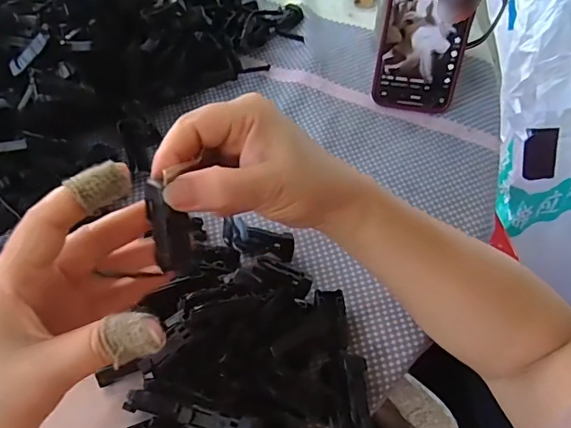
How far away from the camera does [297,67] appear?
51.1cm

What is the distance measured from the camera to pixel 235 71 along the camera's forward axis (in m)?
0.484

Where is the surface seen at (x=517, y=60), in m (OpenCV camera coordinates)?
(0.502, -0.327, 1.070)

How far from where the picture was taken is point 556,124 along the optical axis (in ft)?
2.551

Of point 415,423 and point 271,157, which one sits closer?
point 271,157

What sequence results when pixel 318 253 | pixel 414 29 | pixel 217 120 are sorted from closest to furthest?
pixel 217 120
pixel 318 253
pixel 414 29

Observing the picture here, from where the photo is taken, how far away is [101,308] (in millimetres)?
240

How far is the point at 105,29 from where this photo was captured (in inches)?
17.64

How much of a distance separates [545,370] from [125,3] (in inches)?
18.00

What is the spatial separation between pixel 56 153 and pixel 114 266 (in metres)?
0.199

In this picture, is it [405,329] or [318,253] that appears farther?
[318,253]

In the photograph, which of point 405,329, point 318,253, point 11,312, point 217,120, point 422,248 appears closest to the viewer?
point 11,312

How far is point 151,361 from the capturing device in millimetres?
278

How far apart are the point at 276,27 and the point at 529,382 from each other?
43.1cm

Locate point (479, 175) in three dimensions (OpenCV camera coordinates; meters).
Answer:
(0.175, -0.033, 0.435)

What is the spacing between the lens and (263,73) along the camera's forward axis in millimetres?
509

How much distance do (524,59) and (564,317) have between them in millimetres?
895

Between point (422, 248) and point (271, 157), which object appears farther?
point (422, 248)

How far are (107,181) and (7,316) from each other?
0.228 feet

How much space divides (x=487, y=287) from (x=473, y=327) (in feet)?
0.090

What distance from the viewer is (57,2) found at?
1.458 feet

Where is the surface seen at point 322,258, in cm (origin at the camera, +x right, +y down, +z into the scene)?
(2.9, 3.6, 37.6)

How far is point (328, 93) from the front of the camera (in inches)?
19.28
